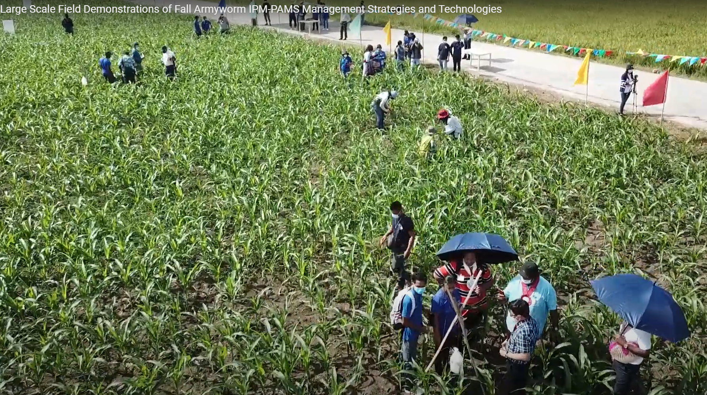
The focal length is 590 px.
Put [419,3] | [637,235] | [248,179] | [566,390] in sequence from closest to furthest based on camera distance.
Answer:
1. [566,390]
2. [637,235]
3. [248,179]
4. [419,3]

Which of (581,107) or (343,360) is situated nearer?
(343,360)

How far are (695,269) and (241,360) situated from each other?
548 centimetres

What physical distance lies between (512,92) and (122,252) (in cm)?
1094

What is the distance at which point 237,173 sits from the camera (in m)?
9.85

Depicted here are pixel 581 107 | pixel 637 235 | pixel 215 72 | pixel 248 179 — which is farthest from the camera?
pixel 215 72

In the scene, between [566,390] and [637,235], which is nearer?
[566,390]

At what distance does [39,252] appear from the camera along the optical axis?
732 centimetres

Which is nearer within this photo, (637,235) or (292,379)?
(292,379)

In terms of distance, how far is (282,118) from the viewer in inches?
492

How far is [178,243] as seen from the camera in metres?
7.29

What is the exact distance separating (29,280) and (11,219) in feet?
5.23

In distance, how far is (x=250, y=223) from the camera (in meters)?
8.41

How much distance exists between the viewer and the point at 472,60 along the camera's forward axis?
1933cm

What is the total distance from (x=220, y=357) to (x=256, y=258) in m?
2.16

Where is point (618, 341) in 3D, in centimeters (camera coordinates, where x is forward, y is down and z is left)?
(473, 116, -213)

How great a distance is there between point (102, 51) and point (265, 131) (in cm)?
1100

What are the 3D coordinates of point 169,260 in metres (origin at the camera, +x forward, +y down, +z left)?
(7.06, 0.75, 2.21)

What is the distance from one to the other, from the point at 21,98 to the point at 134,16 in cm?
1772

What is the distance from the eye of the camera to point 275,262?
7375mm

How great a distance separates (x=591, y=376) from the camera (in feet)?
16.9

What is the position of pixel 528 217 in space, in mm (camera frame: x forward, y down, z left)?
(8188, 278, -2442)

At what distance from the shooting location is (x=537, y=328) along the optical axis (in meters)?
4.65
